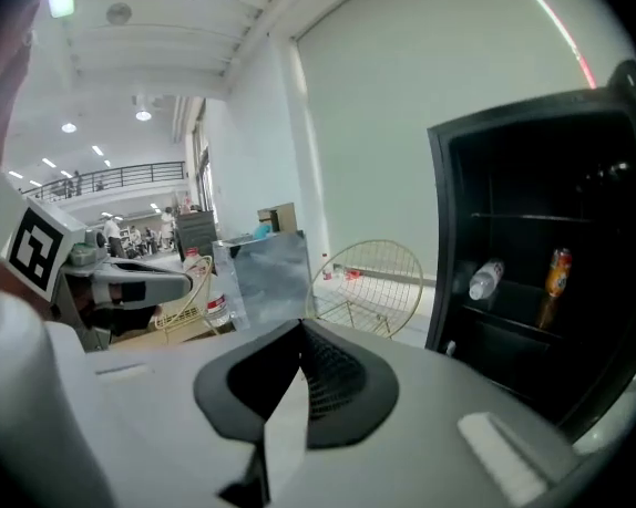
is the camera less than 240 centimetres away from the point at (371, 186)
Yes.
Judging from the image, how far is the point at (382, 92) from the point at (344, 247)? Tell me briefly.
Close to 104.7 centimetres.
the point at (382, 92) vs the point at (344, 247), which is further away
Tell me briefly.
The point at (344, 247).
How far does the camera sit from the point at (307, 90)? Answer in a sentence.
It's 97.5 centimetres away.
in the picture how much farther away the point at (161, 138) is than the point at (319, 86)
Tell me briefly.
Approximately 284.8 centimetres.
